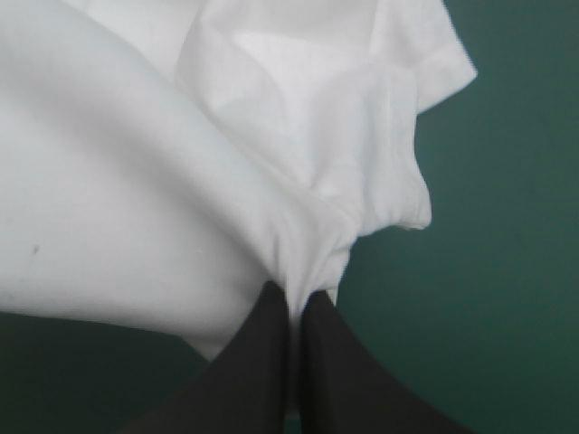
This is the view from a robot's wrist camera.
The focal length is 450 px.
**distance camera point (342, 283)
Report lengths in inches. Digits only.**
8.7

**Seen from the camera, which is farther off, point (574, 264) or point (298, 394)?**
point (574, 264)

**What's the z-distance of point (494, 280) from the camera? Report lengths in inches. Digits only.**
8.7

**How far apart, point to point, are point (574, 264) and point (494, 280)? Report lengths in inches. Digits only.**
1.6

**how far away is point (562, 108) from the camera in this shot
Report lengths in inches. Digits only.**
8.5

**Depth estimate for point (140, 386), please. Report lengths in inches. Digits only.**
8.7

**Point (503, 391): less than 14 inches from camera?**
Yes.

